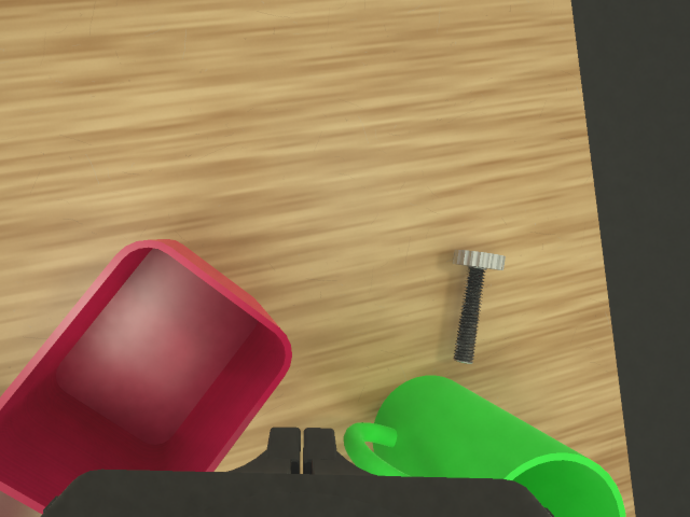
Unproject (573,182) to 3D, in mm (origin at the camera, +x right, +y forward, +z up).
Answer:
(148, 318, 50)

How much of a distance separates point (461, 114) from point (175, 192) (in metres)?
0.178

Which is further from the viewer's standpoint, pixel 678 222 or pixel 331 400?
pixel 678 222

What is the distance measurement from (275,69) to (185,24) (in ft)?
0.172

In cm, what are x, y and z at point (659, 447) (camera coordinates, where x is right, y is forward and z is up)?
(77.2, 122.2, -46.9)

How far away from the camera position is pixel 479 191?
29.8 centimetres

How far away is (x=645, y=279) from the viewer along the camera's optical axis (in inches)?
46.63

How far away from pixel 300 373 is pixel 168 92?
0.172 metres

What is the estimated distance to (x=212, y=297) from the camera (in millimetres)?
248

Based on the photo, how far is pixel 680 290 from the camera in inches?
47.96

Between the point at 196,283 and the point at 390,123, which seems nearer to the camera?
the point at 196,283

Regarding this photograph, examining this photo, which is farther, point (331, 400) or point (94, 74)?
point (331, 400)

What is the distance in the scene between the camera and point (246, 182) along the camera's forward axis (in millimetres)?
254

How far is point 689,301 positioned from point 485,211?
1.206 meters

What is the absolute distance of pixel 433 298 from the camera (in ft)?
0.957

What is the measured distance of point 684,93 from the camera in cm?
119.2

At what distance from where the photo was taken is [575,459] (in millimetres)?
195
